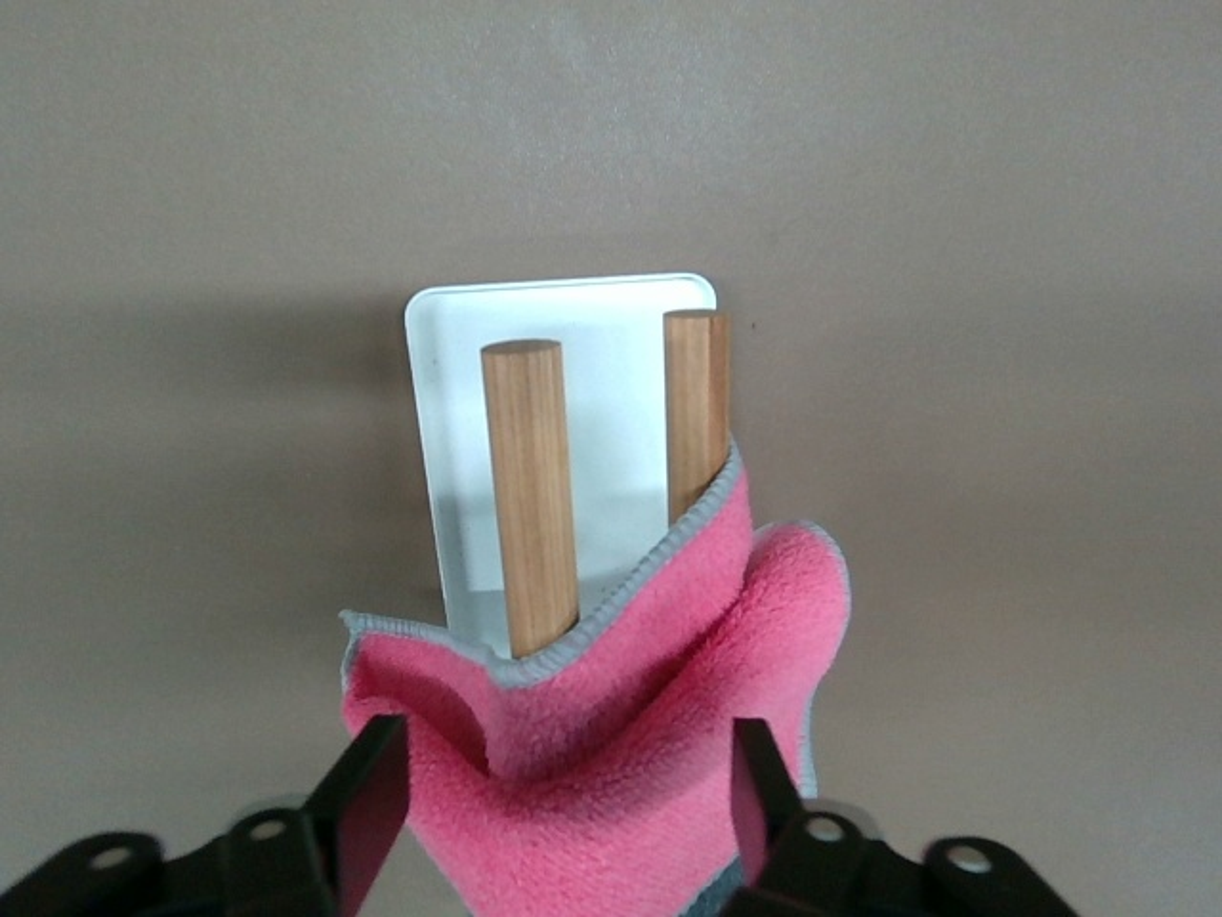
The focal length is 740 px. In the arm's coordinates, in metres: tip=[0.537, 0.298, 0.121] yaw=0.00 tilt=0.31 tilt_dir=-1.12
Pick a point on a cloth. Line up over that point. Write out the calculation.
Cloth: at (569, 765)
Where the gripper would land: (570, 746)
Offset right in the image ~ -0.001 m
Offset up in the image ~ 0.004 m
Image right, in the arm's axes = (cos(yaw), sin(yaw)) = (cos(0.00), sin(0.00)) = (1.000, 0.000)
Image up, in the arm's axes = (-sin(yaw), cos(yaw)) = (0.000, 1.000)
Move = offset right * image right + offset up * image up = -0.001 * (1.000, 0.000) + 0.004 * (0.000, 1.000) = (-0.001, 0.004) m
New position = tip + move = (0.537, 0.298) + (-0.001, 0.004) = (0.536, 0.302) m
Distance to move = sqrt((-0.001)**2 + 0.004**2) = 0.004 m
Already lined up (within 0.02 m)? 0.004 < 0.02, so yes
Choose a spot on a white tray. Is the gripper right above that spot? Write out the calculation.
White tray: at (604, 319)
Where the gripper would land: (570, 746)
Offset right in the image ~ 0.024 m
Offset up in the image ~ 0.073 m
Image right, in the arm's axes = (cos(yaw), sin(yaw)) = (cos(0.00), sin(0.00)) = (1.000, 0.000)
Image up, in the arm's axes = (-sin(yaw), cos(yaw)) = (0.000, 1.000)
Move = offset right * image right + offset up * image up = 0.024 * (1.000, 0.000) + 0.073 * (0.000, 1.000) = (0.024, 0.073) m
New position = tip + move = (0.537, 0.298) + (0.024, 0.073) = (0.561, 0.371) m
Distance to move = sqrt(0.024**2 + 0.073**2) = 0.077 m
Lined up (within 0.02 m)? 0.077 >= 0.02, so no
